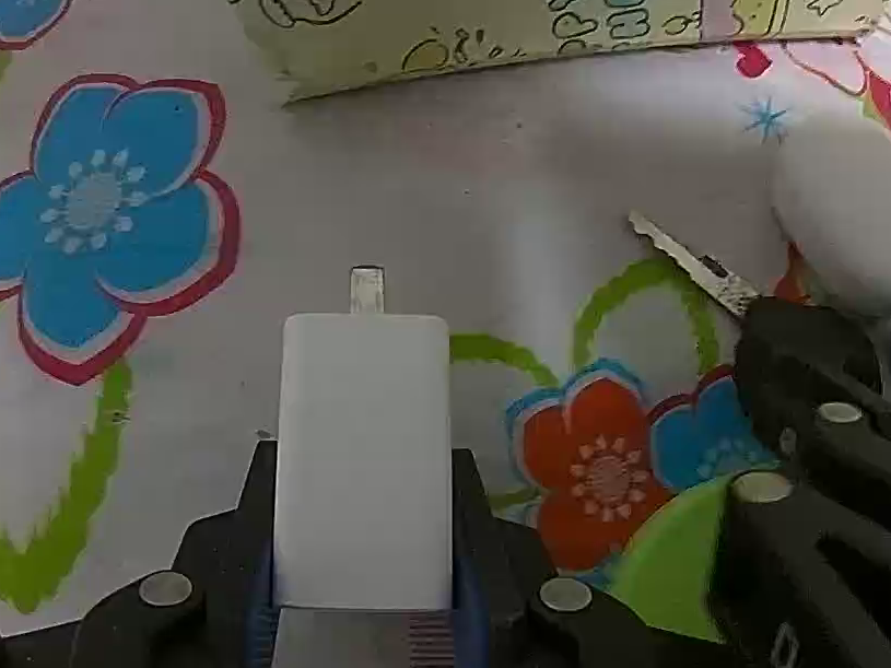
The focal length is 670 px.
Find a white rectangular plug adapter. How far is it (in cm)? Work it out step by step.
Position in the image: (364, 464)
Opposite edges: (277, 441), (450, 441)
Size in the image = 450 - 277 = 173 px
Real size ≈ 2.5 cm
Depth = focal length * real size / size in the image = 670 * 2.5 / 173 = 9.7 cm
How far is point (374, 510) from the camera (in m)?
0.088
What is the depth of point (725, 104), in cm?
16.0
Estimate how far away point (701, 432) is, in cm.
12.4
